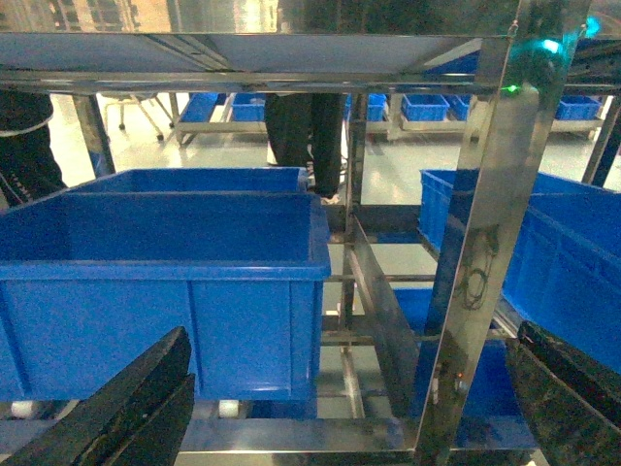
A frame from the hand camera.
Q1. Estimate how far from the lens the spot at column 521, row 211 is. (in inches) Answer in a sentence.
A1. The z-distance from the camera to the spot at column 521, row 211 is 10.3 in.

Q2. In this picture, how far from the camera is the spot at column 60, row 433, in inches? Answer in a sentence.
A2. From where the picture was taken, the spot at column 60, row 433 is about 2.7 in away.

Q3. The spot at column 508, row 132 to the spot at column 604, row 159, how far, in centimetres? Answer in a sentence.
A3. The segment joining the spot at column 508, row 132 and the spot at column 604, row 159 has a length of 99.8 cm.

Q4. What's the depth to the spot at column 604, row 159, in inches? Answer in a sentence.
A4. Looking through the camera, the spot at column 604, row 159 is about 39.6 in away.

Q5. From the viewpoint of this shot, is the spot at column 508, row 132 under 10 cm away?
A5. no

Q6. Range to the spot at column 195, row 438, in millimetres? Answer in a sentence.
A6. The distance from the camera to the spot at column 195, row 438 is 405 mm.

